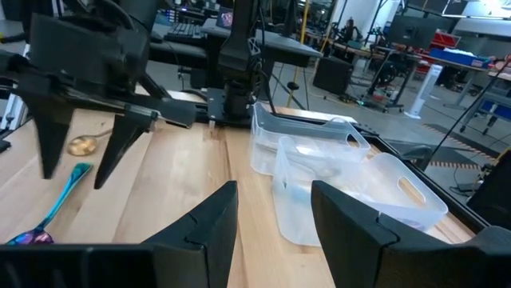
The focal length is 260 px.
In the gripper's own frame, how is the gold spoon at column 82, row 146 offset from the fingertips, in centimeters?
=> Left 27.0 centimeters / down 8.3 centimeters / forward 26.6 centimeters.
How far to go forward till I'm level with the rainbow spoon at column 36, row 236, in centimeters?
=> ~9.5 centimeters.
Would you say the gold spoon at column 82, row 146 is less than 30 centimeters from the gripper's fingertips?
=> No.
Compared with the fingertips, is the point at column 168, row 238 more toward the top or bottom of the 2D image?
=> Bottom.
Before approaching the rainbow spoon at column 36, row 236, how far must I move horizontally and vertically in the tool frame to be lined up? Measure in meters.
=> Left 0.211 meters / down 0.105 meters.
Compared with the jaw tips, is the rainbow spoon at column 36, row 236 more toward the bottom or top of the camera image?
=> Bottom.
